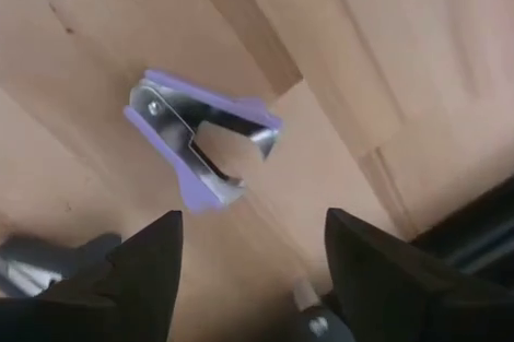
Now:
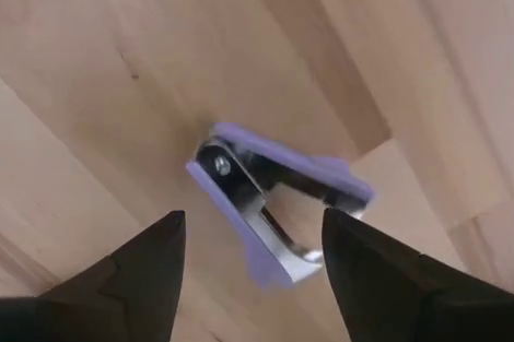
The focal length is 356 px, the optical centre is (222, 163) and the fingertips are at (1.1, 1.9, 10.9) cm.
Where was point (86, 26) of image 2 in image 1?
out of view
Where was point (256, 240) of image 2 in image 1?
[188, 171]
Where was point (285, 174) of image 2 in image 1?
[210, 113]
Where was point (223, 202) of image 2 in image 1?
[157, 140]
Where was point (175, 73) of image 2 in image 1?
[106, 27]
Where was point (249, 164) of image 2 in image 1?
[178, 105]
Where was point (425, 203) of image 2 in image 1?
[335, 136]
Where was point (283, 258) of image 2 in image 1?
[214, 186]
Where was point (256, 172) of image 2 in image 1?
[184, 112]
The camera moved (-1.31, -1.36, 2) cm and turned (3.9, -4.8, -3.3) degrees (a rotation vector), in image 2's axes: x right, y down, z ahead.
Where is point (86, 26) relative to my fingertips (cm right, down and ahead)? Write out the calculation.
Same point in image 1: out of view, so can't triangulate
Estimated depth ≈ 10.7 cm
Right of the camera = (x - centre x) * depth / focal length = (86 - 222) * 10.7 / 356 = -4.1 cm
Down from the camera = (y - centre y) * depth / focal length = (26 - 163) * 10.7 / 356 = -4.1 cm
From the fingertips = (right, down, depth) - fingertips = (-4.1, -4.1, 10.7) - (1.1, 1.9, 10.9) = (-5.2, -6.0, -0.2) cm
Between the fingers? no
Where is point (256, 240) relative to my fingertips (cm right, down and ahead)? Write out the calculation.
Same point in image 1: (188, 171)
Lens distortion: small
Without the rotation = (188, 171) rotated by (-3.9, 4.8, 3.3) degrees = (217, 194)
Shift in y = 194 - 240 = -46 px
Pixels from centre = 194 - 163 = 31 px
Depth = (focal length * move down - pixels from centre * move ahead) / shift = (356 * (-1.36) - 31 * 2) / (-46) = (-484.16 - 62) / (-46) = -546.16 / (-46) = 11.9 cm
Right of the camera = (x - centre x) * depth / focal length = (256 - 222) * 11.9 / 356 = 1.1 cm
Down from the camera = (y - centre y) * depth / focal length = (240 - 163) * 11.9 / 356 = 2.6 cm
From the fingertips = (right, down, depth) - fingertips = (1.1, 2.6, 11.9) - (1.1, 1.9, 10.9) = (0.0, 0.7, 1.0) cm
Between the fingers? maybe
